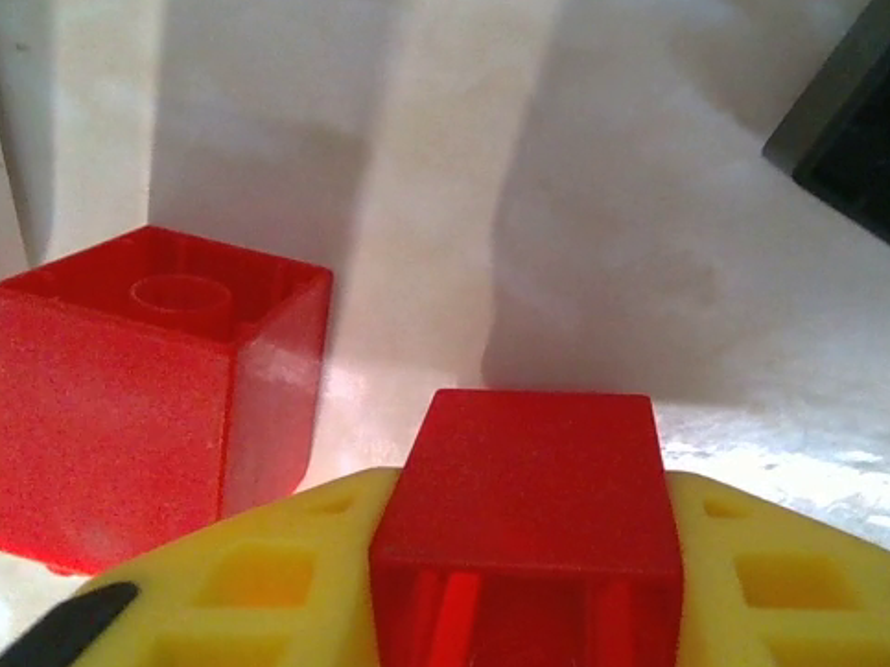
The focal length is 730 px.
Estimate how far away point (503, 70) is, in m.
0.10
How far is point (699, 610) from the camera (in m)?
0.06
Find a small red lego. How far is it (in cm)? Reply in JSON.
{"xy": [529, 454], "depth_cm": 8.8}
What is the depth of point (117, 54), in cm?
10.8
